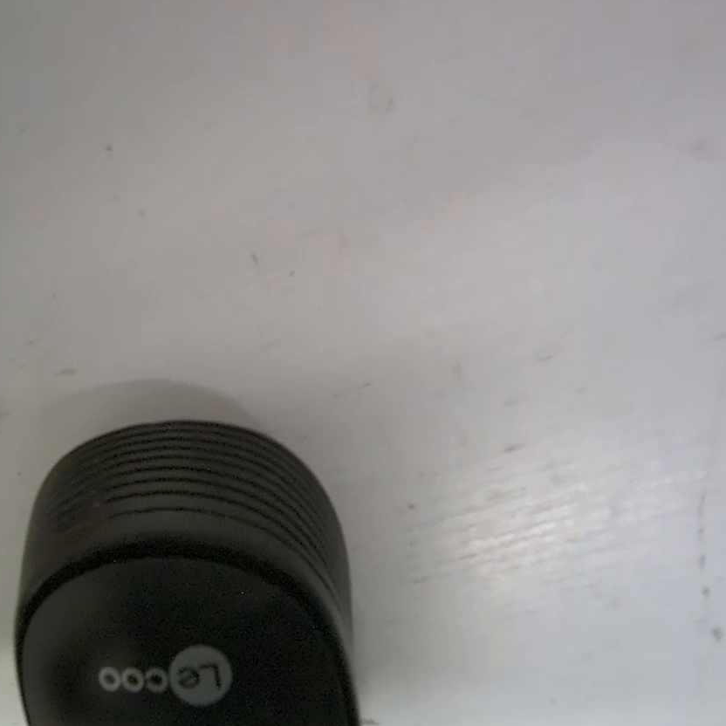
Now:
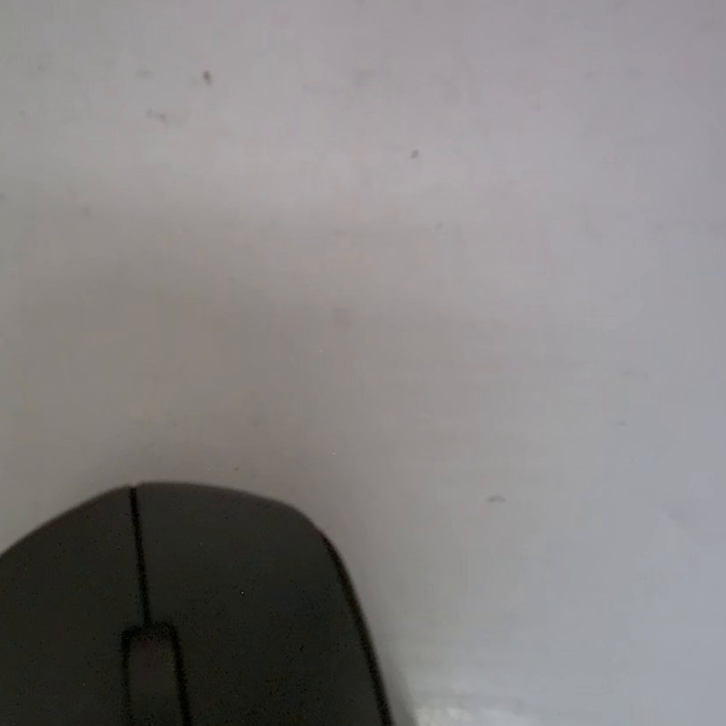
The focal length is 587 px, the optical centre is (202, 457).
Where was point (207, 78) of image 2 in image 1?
out of view
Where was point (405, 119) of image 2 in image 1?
out of view
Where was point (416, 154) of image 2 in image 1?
out of view
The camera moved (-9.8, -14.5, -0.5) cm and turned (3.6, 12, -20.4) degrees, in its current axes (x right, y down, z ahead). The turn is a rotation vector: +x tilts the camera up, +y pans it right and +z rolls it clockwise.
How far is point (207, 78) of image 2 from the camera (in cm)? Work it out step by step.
Match in image 1: out of view, so can't triangulate
Depth by eye ≈ 8.1 cm
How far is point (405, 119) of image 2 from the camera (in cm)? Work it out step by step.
Match in image 1: out of view, so can't triangulate
Depth by eye ≈ 8.1 cm
